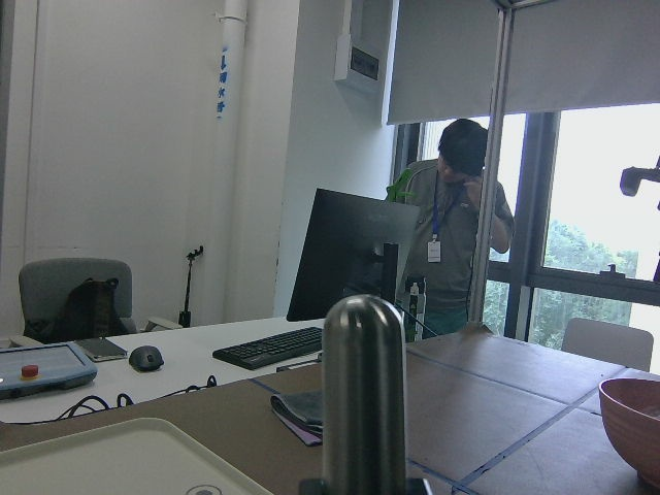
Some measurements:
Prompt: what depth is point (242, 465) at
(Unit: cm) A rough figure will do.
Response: ~54 centimetres

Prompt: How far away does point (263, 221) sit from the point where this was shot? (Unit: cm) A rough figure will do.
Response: ~256 centimetres

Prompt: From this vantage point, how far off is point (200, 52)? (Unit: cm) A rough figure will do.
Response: ~281 centimetres

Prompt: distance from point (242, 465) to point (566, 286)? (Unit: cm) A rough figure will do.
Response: ~247 centimetres

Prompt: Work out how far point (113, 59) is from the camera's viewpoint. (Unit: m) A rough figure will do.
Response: ~2.46 metres

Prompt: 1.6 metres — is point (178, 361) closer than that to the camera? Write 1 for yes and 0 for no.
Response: 1

